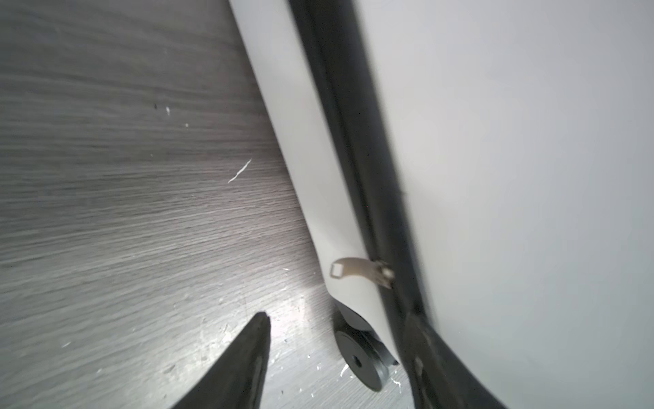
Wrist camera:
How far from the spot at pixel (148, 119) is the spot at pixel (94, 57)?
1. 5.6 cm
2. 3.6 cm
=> 2
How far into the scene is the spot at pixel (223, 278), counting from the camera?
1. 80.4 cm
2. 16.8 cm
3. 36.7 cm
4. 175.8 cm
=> 2
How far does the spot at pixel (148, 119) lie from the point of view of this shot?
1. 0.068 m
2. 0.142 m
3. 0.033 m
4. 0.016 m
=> 2
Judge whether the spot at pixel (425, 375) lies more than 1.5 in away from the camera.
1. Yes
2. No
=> 1
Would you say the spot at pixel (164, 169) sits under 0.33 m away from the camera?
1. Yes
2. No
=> 1
